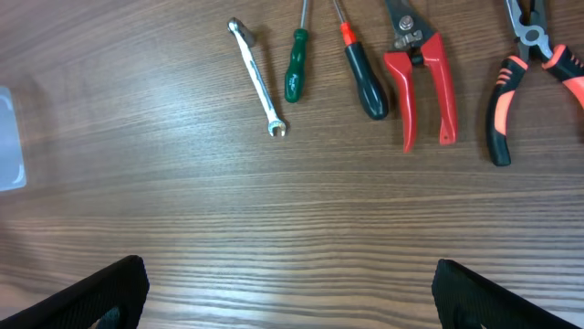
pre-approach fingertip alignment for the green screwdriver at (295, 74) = right 0.4 centimetres, then up 2.9 centimetres
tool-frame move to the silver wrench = left 4.7 centimetres, then up 5.9 centimetres, then forward 26.8 centimetres
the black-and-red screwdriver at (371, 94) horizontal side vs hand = right
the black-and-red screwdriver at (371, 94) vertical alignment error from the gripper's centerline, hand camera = up 1.5 centimetres
